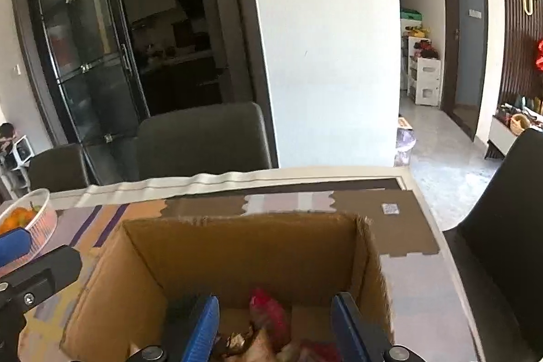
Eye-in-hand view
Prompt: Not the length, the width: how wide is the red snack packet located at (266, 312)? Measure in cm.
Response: 3.4 cm

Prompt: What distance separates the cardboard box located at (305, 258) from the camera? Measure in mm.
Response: 260 mm

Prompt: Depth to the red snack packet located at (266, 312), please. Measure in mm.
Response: 278 mm

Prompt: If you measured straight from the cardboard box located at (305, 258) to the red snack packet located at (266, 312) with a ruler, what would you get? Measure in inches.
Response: 2.8 in

